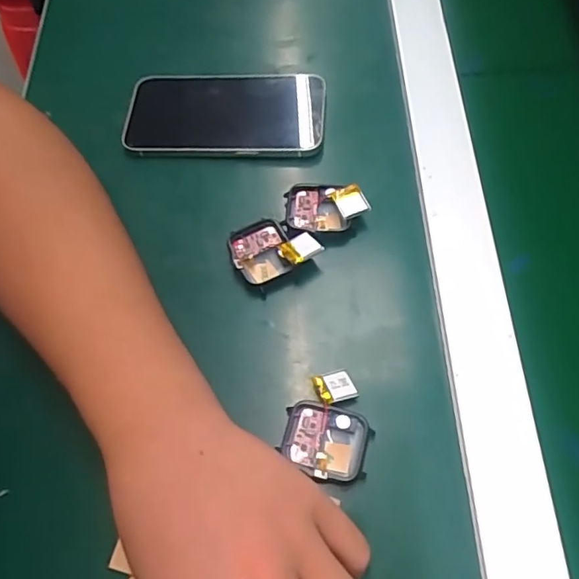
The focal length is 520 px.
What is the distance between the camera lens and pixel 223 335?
315 mm

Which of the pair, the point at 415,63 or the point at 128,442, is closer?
the point at 128,442

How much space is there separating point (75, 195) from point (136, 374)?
11.8 centimetres

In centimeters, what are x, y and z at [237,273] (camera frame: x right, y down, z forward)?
(-3.3, -1.0, 33.0)

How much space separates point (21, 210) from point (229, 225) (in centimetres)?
12.4

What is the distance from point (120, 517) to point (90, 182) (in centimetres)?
19.3

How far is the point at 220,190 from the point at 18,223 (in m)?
0.135

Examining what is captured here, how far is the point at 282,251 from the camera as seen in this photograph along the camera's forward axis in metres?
0.330

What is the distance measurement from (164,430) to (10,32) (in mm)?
1169

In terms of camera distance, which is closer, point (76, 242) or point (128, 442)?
point (128, 442)

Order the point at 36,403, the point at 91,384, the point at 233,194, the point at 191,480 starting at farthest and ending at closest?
the point at 233,194 > the point at 36,403 > the point at 91,384 > the point at 191,480

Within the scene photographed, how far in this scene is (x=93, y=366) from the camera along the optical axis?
0.809 feet

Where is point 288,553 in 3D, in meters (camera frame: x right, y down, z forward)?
(-0.001, 0.103, 0.202)

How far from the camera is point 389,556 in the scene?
444 millimetres

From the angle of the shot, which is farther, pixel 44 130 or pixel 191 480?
pixel 44 130

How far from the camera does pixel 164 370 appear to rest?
257mm

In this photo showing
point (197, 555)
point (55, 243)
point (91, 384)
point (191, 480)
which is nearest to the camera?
point (197, 555)

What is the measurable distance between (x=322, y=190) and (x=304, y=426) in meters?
0.153

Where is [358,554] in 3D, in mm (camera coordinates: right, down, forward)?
(30, 116, 228)

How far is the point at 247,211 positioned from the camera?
34.7 centimetres

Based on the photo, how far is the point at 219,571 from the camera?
192mm

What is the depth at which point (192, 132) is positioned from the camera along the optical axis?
37.8cm

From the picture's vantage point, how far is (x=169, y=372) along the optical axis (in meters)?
0.257
